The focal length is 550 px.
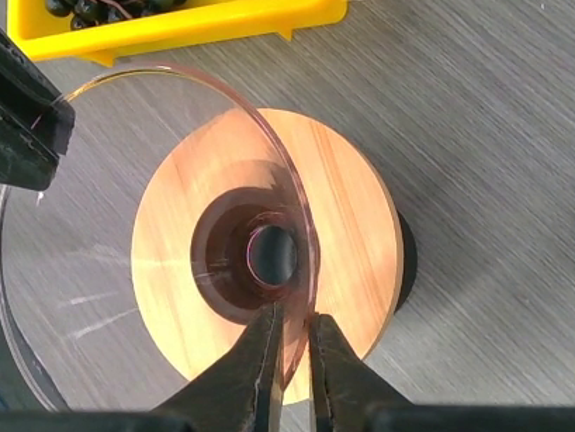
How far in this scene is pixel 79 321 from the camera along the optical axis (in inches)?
7.98

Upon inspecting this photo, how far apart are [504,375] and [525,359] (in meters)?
0.01

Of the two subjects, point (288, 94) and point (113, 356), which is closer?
point (113, 356)

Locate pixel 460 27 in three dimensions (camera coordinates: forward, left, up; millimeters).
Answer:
(335, -104, 113)

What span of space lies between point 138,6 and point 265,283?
0.819ft

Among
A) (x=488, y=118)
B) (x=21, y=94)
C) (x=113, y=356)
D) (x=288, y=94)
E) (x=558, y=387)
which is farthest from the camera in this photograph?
(x=288, y=94)

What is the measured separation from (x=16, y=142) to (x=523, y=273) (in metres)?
0.27

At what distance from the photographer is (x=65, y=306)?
200 millimetres

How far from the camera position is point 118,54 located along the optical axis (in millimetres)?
422

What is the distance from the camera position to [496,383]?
31.3cm

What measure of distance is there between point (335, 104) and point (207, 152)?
0.524 feet

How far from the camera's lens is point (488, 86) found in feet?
1.07

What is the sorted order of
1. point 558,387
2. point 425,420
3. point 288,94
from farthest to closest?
point 288,94
point 558,387
point 425,420

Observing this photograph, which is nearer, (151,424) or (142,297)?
(151,424)

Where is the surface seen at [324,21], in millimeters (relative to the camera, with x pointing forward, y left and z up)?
(361, -24, 124)

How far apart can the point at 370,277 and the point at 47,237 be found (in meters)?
0.12

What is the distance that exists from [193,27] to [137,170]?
0.503 ft

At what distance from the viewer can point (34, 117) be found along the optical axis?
0.17 meters

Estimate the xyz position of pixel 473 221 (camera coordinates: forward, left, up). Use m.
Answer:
(0.325, -0.111, -0.004)

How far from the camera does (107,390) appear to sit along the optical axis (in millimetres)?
195

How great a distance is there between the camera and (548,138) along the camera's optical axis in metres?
0.31

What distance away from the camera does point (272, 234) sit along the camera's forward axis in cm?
23.4

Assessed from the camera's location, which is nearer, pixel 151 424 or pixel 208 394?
pixel 151 424
